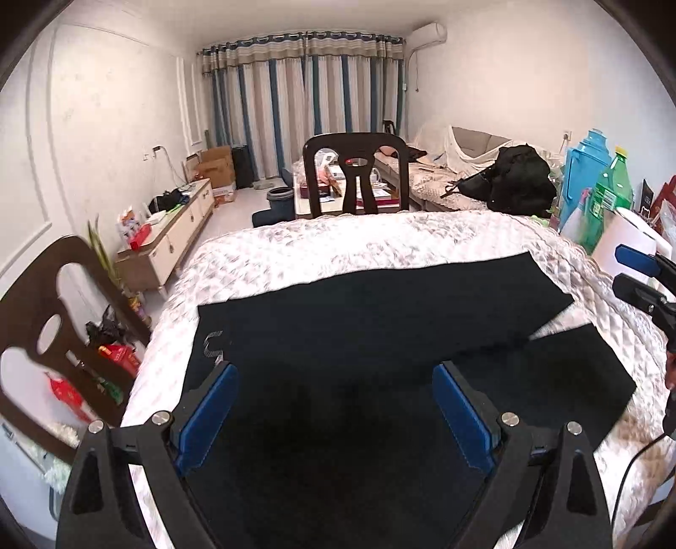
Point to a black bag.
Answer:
(520, 182)

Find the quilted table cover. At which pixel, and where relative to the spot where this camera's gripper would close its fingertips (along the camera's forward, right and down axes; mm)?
[338, 245], offset (363, 7, -121)

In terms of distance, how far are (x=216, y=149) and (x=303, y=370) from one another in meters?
3.498

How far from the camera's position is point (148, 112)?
1.510m

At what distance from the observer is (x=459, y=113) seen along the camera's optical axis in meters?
2.286

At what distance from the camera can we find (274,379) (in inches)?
10.14

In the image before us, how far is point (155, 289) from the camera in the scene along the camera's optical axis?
1.424 metres

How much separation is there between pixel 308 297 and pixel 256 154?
4.000 meters

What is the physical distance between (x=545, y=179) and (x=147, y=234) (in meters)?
2.409

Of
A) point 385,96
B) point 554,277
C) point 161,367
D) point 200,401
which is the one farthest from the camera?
point 385,96

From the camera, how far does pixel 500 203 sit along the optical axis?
4.111 ft

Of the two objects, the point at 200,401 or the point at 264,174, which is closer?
the point at 200,401

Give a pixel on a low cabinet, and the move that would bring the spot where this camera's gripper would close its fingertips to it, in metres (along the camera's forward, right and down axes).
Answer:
(169, 241), offset (1.418, -1.168, -0.384)

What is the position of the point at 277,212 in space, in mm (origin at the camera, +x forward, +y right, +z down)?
(1975, -460, -626)

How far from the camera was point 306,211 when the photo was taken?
141.7 cm

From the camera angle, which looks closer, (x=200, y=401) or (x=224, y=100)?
(x=200, y=401)

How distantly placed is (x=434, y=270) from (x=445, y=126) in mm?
3136

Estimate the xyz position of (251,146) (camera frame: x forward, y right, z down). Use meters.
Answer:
(3.425, -1.294, -2.221)

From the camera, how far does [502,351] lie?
268 millimetres

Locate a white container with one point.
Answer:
(625,241)

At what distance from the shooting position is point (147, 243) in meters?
1.291
